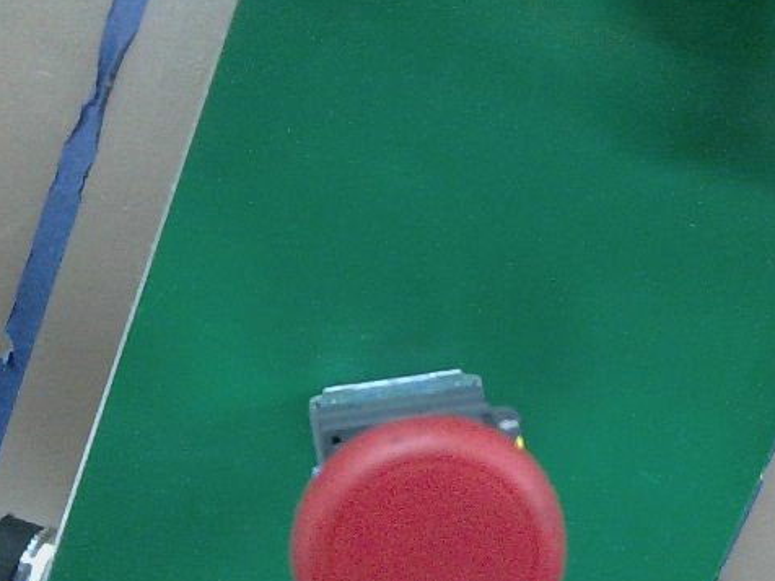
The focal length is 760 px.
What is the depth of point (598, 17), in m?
0.163
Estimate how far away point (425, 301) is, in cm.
17.0
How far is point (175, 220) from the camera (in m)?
0.164
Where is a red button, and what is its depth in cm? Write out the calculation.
Position in the image: (430, 534)
Endpoints: (292, 550), (564, 550)
Size in pixels = 564 - 292 = 272 px
Actual size ≈ 4.7 cm
Depth = focal length × actual size / size in pixels = 760 × 4.7 / 272 = 13.1 cm
